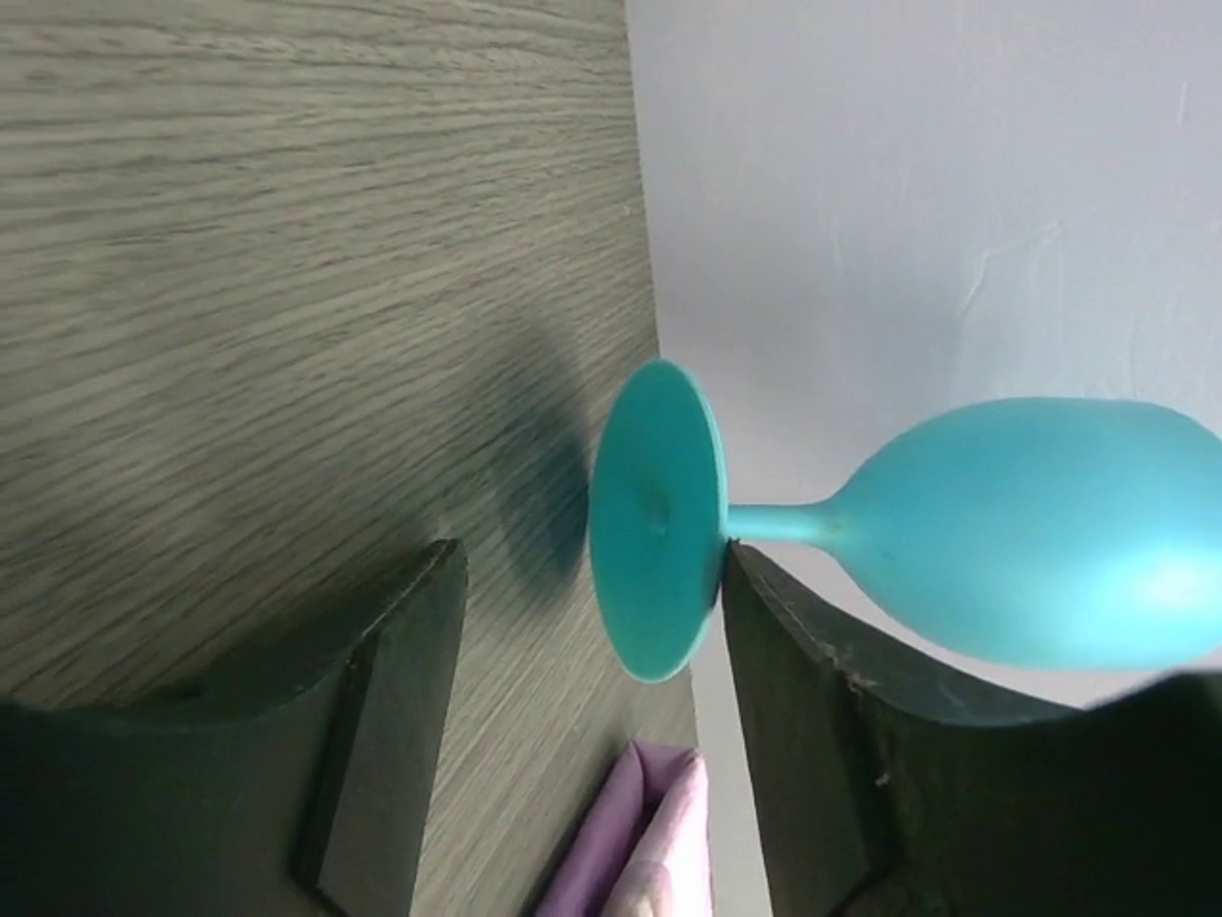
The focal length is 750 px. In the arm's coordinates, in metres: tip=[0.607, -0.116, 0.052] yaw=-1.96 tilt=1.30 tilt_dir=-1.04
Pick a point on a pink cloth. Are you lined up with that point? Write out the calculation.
Pink cloth: at (638, 858)
Where the gripper would land if it went straight down: (470, 550)
Gap right in the image ≈ 0.056 m
Gap up in the image ≈ -0.090 m
Image right, in the arm's axes = (cos(yaw), sin(yaw)) = (cos(-1.96), sin(-1.96)) = (-0.379, -0.925)
Image up, in the arm's axes = (-sin(yaw), cos(yaw)) = (0.925, -0.379)
Move = gap right × image right + gap up × image up = 0.056 × (-0.379, -0.925) + (-0.090) × (0.925, -0.379) = (-0.104, -0.018) m
Goal = tip + move = (0.607, -0.116) + (-0.104, -0.018) = (0.503, -0.134) m
Length of the move = √((-0.104)² + (-0.018)²) = 0.106 m
Lined up (within 0.02 m)? 0.106 ≥ 0.02, so no
